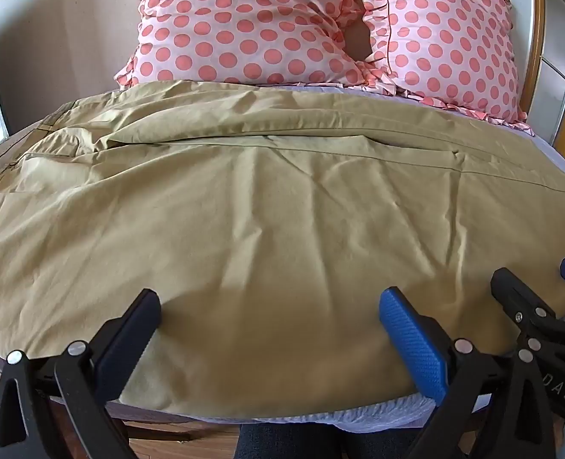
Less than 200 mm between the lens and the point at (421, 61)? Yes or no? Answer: No.
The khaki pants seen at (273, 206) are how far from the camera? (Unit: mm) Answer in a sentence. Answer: In camera coordinates, the khaki pants seen at (273, 206) have a depth of 162 mm.
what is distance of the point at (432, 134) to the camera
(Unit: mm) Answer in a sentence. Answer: Measured from the camera, the point at (432, 134) is 234 mm away.
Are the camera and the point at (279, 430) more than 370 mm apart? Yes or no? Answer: No.
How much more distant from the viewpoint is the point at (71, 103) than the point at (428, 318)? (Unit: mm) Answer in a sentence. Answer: From the viewpoint, the point at (71, 103) is farther than the point at (428, 318) by approximately 240 mm.
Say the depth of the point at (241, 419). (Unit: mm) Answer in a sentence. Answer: The point at (241, 419) has a depth from the camera of 78 mm.
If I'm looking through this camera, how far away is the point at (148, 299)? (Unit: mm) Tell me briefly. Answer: The point at (148, 299) sits 95 mm from the camera.
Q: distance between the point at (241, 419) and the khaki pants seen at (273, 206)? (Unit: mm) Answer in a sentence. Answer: As the crow flies, the point at (241, 419) to the khaki pants seen at (273, 206) is 120 mm.
